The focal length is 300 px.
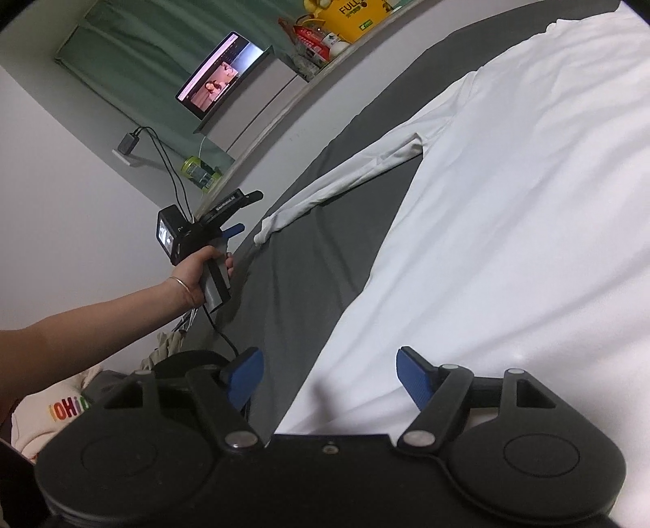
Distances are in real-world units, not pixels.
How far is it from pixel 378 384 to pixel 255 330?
24.2 centimetres

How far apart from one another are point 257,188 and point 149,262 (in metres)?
0.363

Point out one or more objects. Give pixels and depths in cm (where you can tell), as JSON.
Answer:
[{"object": "big white shirt", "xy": [507, 211], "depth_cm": 16.1}, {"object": "dark grey bed", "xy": [308, 260], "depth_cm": 37.2}, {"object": "thin bangle", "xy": [181, 283]}]

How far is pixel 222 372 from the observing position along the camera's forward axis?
0.319 ft

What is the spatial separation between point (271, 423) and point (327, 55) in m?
1.268

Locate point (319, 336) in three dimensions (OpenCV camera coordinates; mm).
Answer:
(-10, 46, 260)

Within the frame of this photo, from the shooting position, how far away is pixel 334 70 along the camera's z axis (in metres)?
0.639

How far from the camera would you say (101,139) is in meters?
0.635

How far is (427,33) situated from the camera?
0.621 meters

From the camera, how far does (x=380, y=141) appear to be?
37.9cm

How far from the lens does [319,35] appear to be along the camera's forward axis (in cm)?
91.1

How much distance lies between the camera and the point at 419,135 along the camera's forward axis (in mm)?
321

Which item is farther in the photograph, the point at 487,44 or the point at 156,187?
the point at 156,187

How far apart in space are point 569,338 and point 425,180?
0.653 feet

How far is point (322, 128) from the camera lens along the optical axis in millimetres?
716

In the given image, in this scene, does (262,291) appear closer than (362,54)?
Yes

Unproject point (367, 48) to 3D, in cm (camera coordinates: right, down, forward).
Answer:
(9.9, -62.8, 62.8)

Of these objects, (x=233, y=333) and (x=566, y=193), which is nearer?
(x=566, y=193)
